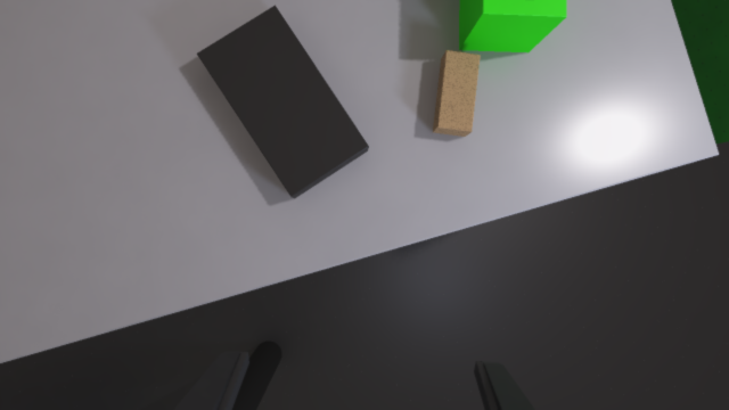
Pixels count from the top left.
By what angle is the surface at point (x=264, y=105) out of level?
0 degrees
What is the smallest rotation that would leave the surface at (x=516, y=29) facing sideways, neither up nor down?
0 degrees
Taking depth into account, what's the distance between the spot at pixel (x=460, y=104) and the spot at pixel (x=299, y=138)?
7 inches
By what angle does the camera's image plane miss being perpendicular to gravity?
3 degrees
